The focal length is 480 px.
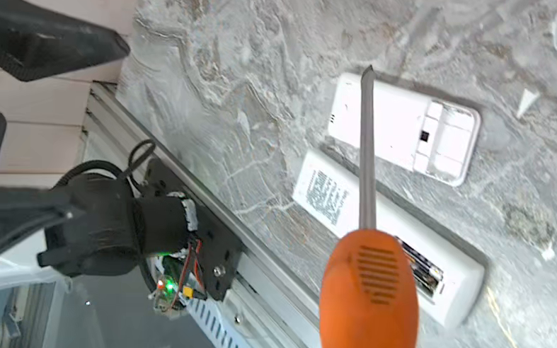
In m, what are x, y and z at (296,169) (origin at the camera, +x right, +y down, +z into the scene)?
(0.020, -0.005, 0.457)

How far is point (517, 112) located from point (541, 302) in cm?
11.8

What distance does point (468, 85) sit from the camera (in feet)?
1.06

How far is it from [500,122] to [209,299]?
0.38m

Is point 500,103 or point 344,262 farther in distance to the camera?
point 500,103

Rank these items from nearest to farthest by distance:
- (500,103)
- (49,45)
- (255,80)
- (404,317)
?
1. (404,317)
2. (49,45)
3. (500,103)
4. (255,80)

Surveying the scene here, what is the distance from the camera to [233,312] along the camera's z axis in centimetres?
52.5

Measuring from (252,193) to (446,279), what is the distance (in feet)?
0.79

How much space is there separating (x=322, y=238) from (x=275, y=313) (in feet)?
0.32

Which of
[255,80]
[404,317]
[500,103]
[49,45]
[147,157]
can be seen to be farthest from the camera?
[147,157]

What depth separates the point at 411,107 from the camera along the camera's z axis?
1.107 feet

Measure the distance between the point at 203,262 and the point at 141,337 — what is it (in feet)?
0.61

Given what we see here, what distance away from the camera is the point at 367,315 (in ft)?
0.29

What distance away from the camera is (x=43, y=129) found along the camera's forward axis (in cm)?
78.5

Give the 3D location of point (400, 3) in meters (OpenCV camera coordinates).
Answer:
(0.099, -0.129, 0.364)

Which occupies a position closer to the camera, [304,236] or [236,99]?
[304,236]

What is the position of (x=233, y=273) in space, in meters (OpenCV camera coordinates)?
(-0.043, 0.097, 0.526)

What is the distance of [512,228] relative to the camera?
30.0 centimetres

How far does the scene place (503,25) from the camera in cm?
30.1

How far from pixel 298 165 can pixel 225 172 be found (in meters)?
0.11

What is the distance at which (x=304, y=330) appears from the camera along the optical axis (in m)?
0.45

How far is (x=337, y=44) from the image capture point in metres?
0.41

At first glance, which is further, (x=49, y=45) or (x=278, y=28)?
(x=278, y=28)
